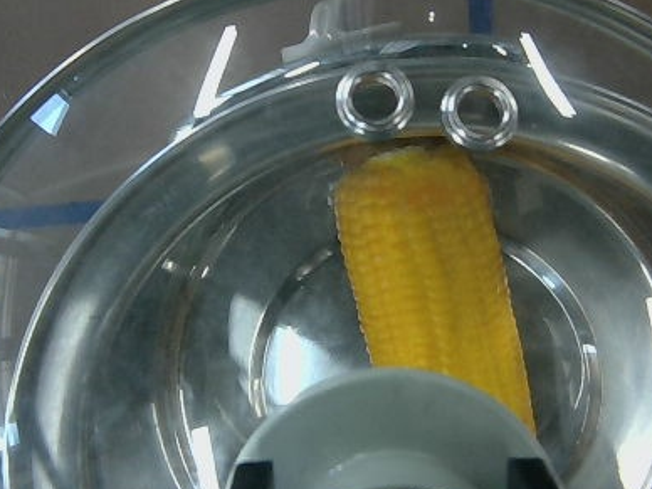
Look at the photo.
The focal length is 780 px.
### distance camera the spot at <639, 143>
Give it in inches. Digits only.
7.3

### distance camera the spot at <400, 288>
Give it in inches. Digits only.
9.8

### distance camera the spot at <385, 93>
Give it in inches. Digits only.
7.6

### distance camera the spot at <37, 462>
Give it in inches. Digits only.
8.5

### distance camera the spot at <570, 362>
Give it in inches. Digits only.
11.4

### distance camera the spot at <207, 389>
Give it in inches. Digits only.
10.8

